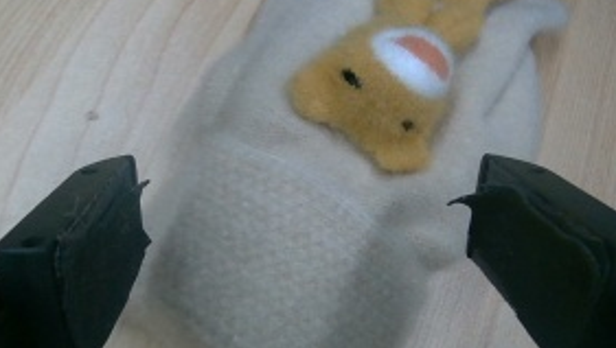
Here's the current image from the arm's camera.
Relative to the camera, is point (196,29) farther off than point (496,316)? (Y/N) -> Y
Identify the one closer to the camera: point (343,241) or point (527,230). -> point (527,230)
please estimate depth for point (347,298)
Use cm. -> 11.2
Distance of point (426,244) from the lens, in cm? -> 13.4
Find the distance between point (329,38) and the camera. Use cm. -> 14.4
how far apart point (196,29) and point (347,298)
Use cm. -> 12.2
